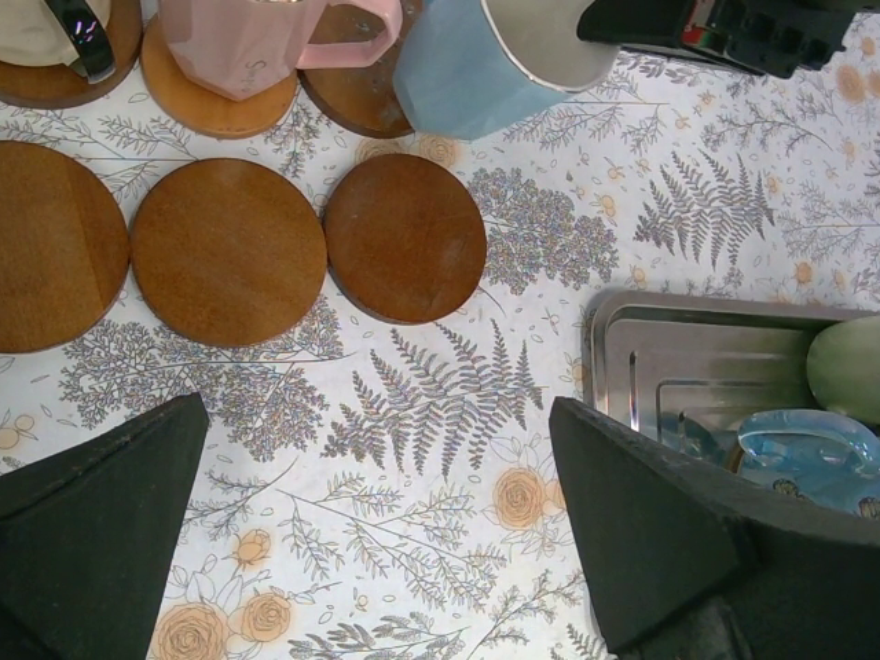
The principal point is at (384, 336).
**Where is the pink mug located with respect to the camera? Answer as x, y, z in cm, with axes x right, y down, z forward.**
(-6.8, -13.7, 27.2)

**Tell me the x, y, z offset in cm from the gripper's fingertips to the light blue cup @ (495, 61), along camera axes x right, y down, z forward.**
(5.3, -14.3, 11.6)

